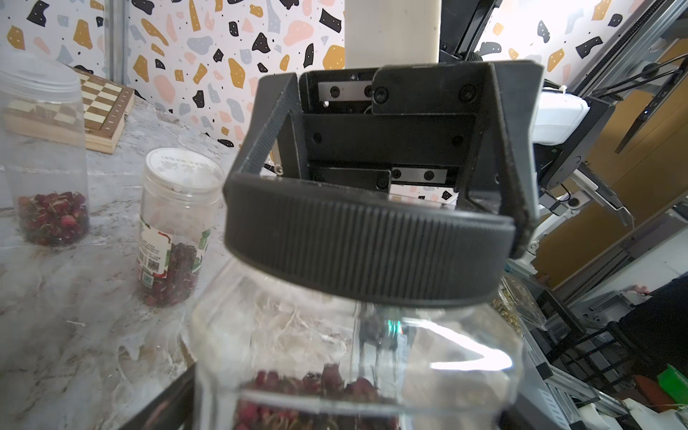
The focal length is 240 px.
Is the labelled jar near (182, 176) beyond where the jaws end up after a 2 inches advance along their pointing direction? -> Yes
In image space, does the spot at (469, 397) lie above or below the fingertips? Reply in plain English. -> The spot at (469, 397) appears below the fingertips in the image.
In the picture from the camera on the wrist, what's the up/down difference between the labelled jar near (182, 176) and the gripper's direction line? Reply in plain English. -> Seen from the wrist camera, the labelled jar near (182, 176) sits off the gripper axis vertically, at 1.0 inches up.
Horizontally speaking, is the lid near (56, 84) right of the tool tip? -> No
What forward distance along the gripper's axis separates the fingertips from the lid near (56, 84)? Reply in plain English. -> The forward offset of the lid near (56, 84) from the gripper's fingertips along the gripper's pointing direction is 6.7 inches.
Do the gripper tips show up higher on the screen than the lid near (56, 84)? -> No.
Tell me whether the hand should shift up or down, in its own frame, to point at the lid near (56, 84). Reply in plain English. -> In gripper coordinates, pointing straight at the lid near (56, 84) requires the gripper to move up.
